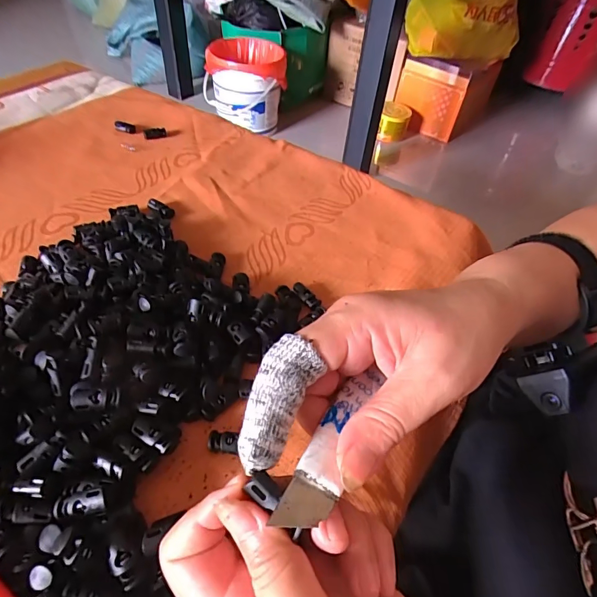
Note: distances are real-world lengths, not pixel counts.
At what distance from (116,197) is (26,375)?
0.230 metres

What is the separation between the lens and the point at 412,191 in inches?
73.41

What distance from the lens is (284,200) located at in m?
0.436

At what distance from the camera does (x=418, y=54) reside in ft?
5.010

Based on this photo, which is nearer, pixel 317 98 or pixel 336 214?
pixel 336 214

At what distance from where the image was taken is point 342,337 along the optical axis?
0.170m

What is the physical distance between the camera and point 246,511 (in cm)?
14.9

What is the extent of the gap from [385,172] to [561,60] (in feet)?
3.058

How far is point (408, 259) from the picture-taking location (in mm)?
387

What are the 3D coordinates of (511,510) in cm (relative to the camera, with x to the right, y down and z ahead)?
(13.6, 13.5, 26.1)

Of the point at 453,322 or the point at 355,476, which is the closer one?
the point at 355,476

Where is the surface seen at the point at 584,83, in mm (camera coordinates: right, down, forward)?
(1294, -973, 1852)

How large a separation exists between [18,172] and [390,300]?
1.476 ft

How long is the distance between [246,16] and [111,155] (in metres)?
1.281

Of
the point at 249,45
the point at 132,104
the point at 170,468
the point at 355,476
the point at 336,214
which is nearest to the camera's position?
the point at 355,476

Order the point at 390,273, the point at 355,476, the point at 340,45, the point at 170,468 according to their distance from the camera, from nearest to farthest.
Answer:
1. the point at 355,476
2. the point at 170,468
3. the point at 390,273
4. the point at 340,45

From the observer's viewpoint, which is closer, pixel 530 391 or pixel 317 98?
pixel 530 391

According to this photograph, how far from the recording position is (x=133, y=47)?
65.07 inches

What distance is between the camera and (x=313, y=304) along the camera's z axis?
32.8 centimetres

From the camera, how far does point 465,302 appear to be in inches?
7.24

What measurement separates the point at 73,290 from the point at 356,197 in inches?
11.79

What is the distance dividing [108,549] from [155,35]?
185.4 centimetres

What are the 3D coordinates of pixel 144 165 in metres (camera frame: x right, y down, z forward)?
(-0.173, -0.150, 0.461)
